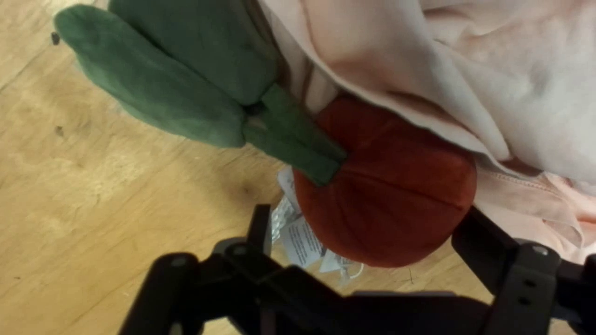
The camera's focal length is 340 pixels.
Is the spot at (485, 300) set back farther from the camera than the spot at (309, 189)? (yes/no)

Yes.

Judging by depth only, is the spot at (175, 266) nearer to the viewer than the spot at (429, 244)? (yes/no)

Yes.

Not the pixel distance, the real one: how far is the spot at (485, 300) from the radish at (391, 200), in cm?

14.0

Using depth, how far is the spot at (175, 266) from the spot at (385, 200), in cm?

7.9

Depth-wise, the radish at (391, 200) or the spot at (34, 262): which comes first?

radish at (391, 200)

